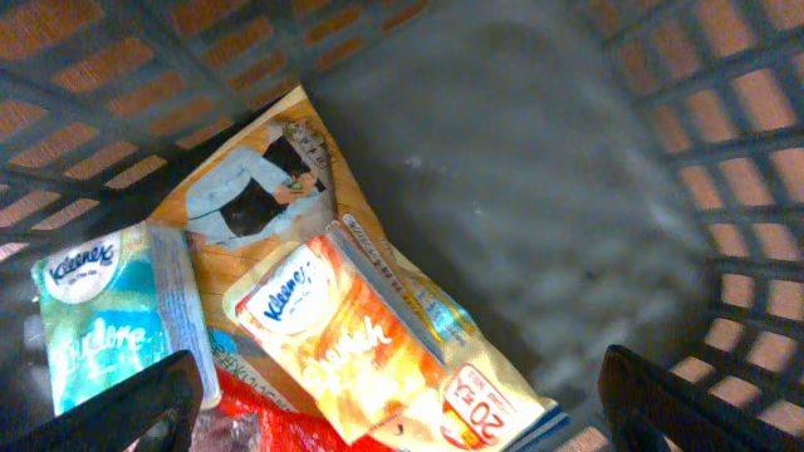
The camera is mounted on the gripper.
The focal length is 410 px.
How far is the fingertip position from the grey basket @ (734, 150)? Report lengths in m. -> Approximately 0.191 m.
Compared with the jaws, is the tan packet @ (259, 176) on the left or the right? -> Left, no doubt.
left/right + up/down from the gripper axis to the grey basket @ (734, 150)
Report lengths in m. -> In the tool frame, pointing the fingers straight at the grey basket @ (734, 150) calls for a shift of 0.153 m to the right and 0.022 m up.
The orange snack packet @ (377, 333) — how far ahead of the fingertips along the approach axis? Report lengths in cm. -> Around 5.1 cm to go.
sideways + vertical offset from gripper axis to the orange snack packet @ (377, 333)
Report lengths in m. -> Go 0.009 m to the left and 0.033 m down.
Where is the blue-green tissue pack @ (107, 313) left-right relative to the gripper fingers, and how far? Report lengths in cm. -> Around 10.6 cm to the left.
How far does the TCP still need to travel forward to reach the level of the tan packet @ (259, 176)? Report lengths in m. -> 0.102 m along the approach axis.
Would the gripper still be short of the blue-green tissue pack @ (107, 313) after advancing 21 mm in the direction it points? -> Yep
